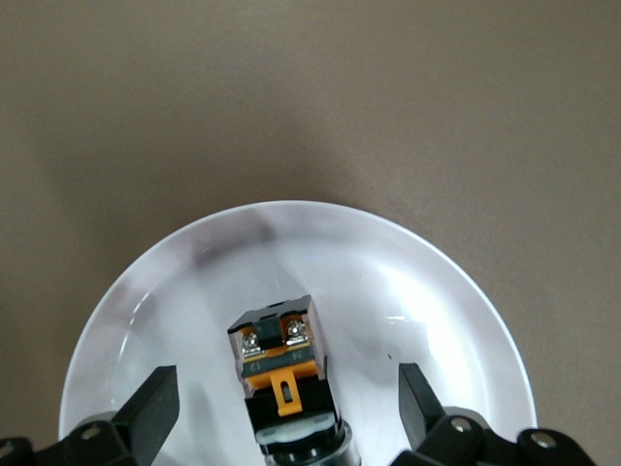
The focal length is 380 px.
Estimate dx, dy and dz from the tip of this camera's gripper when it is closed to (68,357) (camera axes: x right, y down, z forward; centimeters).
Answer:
(-9.8, -0.5, 0.2)

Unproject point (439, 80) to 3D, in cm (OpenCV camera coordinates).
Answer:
(5.4, -6.6, 16.1)

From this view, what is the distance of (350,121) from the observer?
16.2 cm

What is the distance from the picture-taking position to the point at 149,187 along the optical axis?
165 millimetres

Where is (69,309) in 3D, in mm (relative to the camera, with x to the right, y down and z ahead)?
(-109, 33, 166)

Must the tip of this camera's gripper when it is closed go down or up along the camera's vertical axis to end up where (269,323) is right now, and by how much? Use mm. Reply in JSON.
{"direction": "up", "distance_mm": 29}

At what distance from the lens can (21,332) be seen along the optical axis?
0.548 feet

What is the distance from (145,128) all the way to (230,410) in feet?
0.420

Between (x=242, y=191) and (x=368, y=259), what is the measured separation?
6.2 cm

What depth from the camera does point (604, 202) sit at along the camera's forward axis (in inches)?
6.22

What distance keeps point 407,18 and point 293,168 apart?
0.081 m

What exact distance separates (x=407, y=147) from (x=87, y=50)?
0.485ft

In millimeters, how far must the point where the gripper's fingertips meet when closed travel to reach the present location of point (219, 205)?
78

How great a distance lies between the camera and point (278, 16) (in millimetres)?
163

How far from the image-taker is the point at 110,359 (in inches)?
6.12

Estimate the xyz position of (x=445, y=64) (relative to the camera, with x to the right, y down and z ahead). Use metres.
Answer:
(0.057, -0.073, 0.160)

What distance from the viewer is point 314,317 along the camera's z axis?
148mm

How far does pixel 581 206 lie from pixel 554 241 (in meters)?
0.019

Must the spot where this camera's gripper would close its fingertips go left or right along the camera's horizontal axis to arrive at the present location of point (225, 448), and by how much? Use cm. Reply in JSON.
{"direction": "left", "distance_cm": 2.6}

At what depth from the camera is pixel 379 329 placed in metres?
0.158

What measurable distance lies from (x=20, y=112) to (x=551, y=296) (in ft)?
0.810

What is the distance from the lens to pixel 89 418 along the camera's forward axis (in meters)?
0.149
